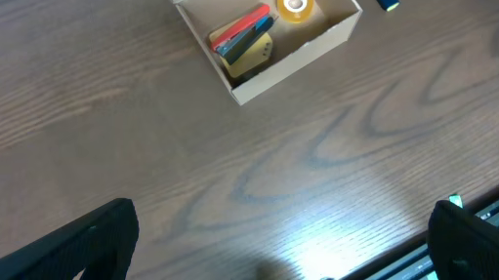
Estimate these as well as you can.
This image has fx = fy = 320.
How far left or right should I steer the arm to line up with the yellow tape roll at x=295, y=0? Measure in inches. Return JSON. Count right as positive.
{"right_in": 0.9}

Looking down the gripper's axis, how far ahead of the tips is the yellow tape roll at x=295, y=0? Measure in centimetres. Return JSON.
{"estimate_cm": 43.7}

